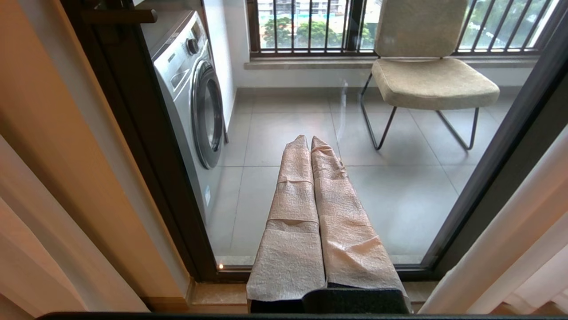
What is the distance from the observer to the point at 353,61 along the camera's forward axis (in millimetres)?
1853

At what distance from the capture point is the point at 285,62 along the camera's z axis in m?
1.862

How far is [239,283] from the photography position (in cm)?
116.8

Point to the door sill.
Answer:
[213, 293]

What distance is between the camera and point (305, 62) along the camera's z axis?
1862mm
